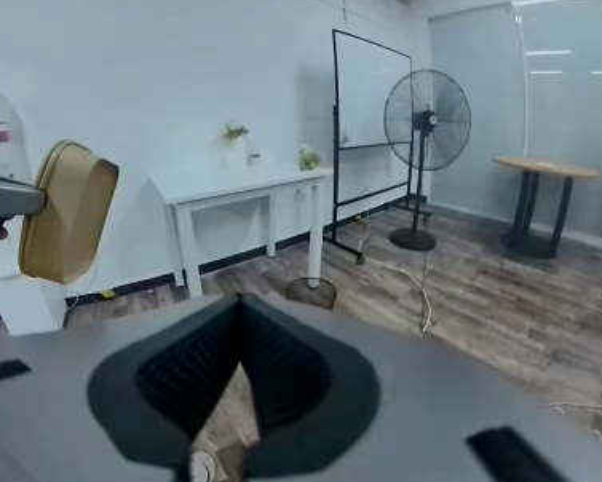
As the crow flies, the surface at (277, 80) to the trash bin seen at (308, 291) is 1.49 m.
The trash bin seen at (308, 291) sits 1.57 m from the camera.
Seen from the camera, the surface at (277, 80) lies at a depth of 1.49 m.
